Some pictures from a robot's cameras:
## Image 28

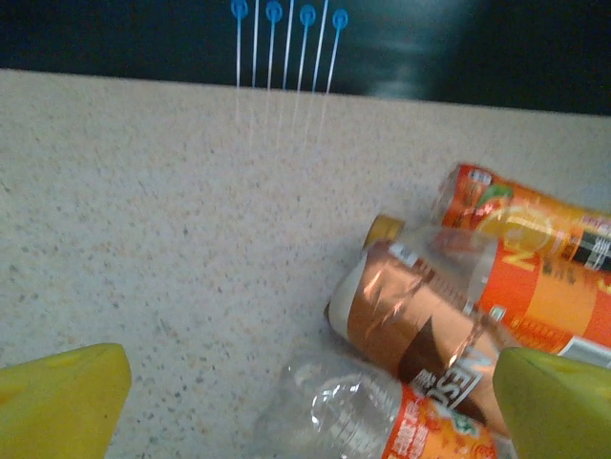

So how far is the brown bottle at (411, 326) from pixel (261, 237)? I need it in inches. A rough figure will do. The straight-line distance between the brown bottle at (411, 326) and pixel (261, 237) is 5 in.
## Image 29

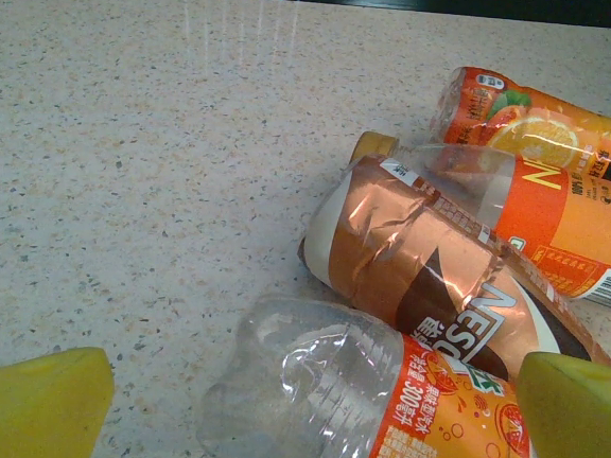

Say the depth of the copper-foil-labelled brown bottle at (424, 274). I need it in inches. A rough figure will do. The z-distance from the camera to the copper-foil-labelled brown bottle at (424, 274) is 6 in.
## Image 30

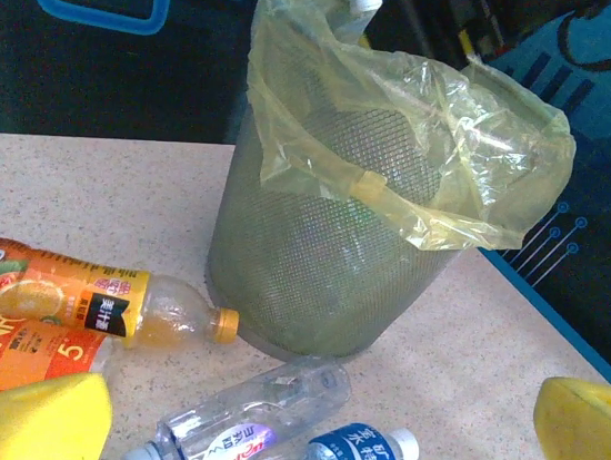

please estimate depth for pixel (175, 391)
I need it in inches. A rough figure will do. Pixel (175, 391) has a depth from the camera of 14 in.
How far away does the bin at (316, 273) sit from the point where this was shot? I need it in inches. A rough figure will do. The distance from the camera to the bin at (316, 273) is 13 in.
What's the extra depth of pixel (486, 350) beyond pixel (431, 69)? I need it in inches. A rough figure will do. From the camera, pixel (486, 350) is more distant than pixel (431, 69) by 13 in.
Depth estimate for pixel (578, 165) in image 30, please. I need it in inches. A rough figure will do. The camera depth at pixel (578, 165) in image 30 is 26 in.
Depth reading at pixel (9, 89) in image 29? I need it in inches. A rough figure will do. From the lens, pixel (9, 89) in image 29 is about 10 in away.
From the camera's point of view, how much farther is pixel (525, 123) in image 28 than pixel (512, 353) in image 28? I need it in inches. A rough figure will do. Seen from the camera, pixel (525, 123) in image 28 lies further off than pixel (512, 353) in image 28 by about 16 in.
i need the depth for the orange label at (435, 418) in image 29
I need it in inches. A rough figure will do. The orange label at (435, 418) in image 29 appears at a camera distance of 4 in.
